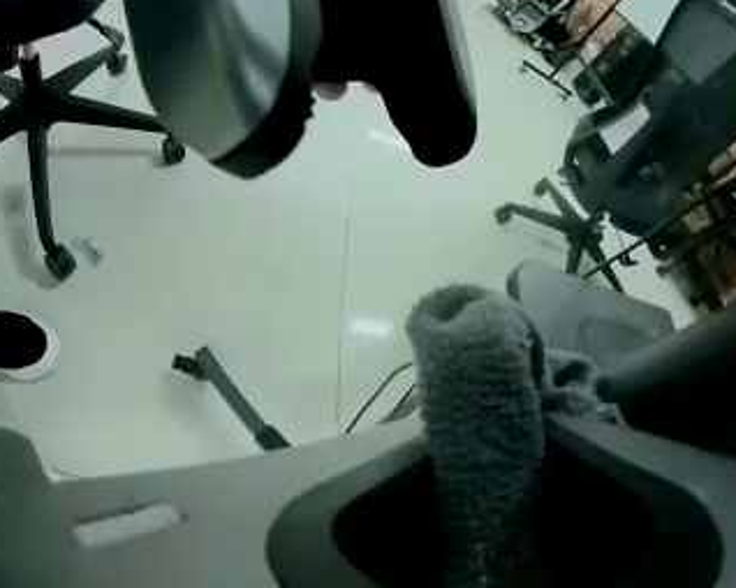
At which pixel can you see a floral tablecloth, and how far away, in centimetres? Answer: I don't see a floral tablecloth.
Please tell me whether the grey cloth or the point at x=209, y=304 is farther from the camera. Tell me briefly. Answer: The more distant is the point at x=209, y=304.
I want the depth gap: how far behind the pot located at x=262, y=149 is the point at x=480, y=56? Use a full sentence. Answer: This image doesn't seem to have a pot in it.
